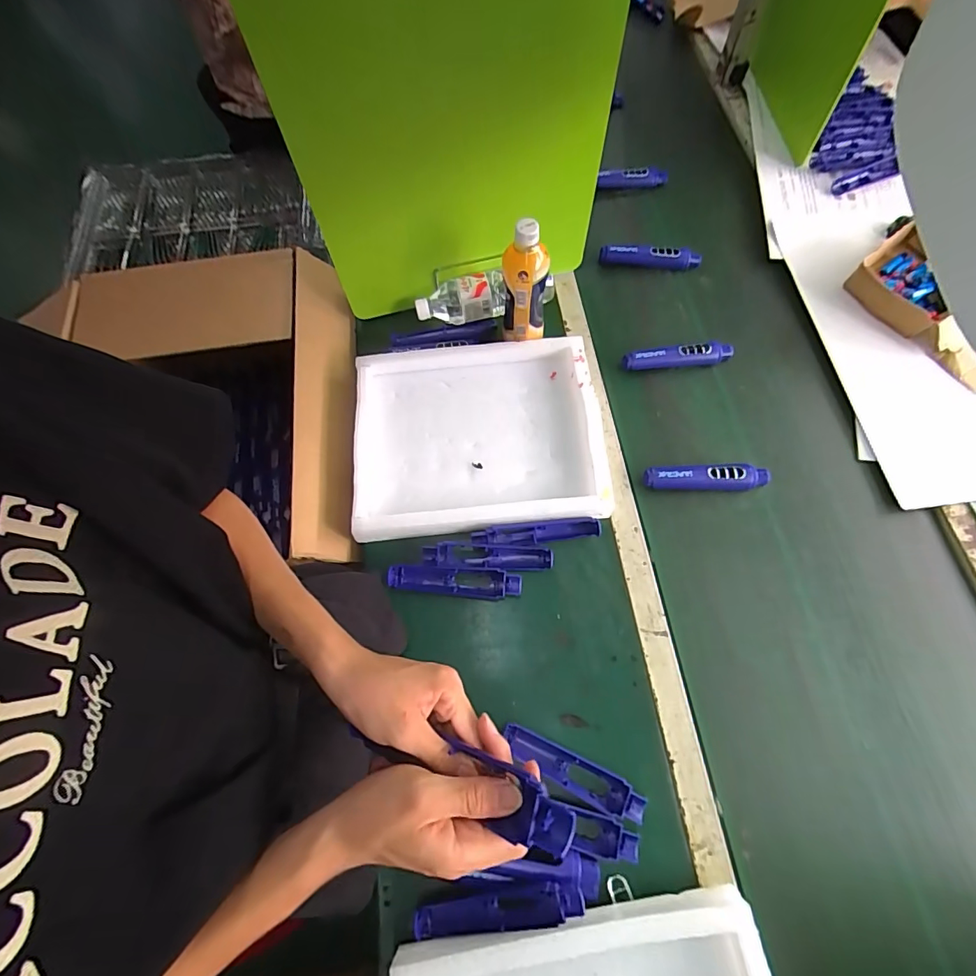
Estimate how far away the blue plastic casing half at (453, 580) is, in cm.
64.3
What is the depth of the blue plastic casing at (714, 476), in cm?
67.8
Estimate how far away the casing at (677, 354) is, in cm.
75.2
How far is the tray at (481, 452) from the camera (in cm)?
70.9
